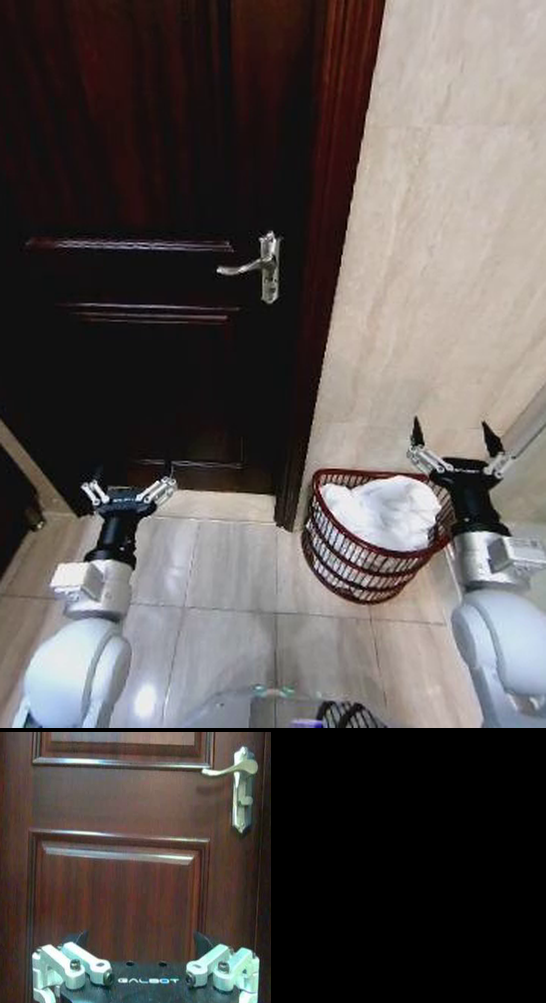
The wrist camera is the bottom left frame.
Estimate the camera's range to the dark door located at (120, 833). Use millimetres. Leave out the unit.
552
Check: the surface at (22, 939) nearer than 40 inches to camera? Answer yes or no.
Yes.
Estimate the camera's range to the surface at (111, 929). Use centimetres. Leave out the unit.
56.6
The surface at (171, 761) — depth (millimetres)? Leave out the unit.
541
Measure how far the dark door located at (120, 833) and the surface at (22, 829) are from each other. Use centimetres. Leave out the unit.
25.8
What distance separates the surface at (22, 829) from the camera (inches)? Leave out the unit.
22.3
